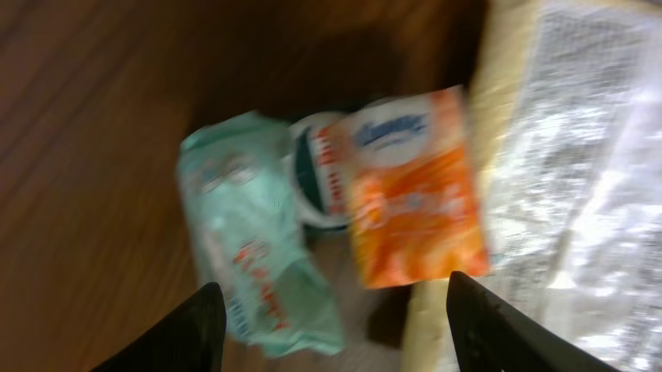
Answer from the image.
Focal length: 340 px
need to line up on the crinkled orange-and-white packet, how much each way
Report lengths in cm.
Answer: right by 3.2 and up by 1.1
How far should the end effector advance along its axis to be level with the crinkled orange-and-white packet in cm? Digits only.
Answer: 4.2
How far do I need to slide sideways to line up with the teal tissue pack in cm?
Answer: left by 3.5
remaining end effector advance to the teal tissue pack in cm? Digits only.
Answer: 5.5
